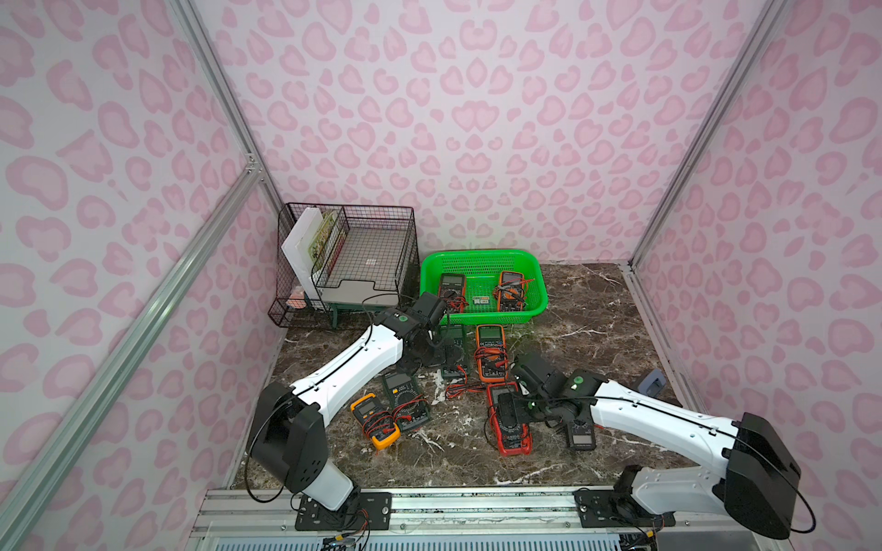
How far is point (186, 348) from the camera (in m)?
0.743
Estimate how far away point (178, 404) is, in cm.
71.3
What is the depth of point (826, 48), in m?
0.633
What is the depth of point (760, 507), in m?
0.404
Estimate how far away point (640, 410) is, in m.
0.509
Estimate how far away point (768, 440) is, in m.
0.431
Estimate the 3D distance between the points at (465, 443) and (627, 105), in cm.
93.8
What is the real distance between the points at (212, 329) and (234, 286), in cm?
13.3
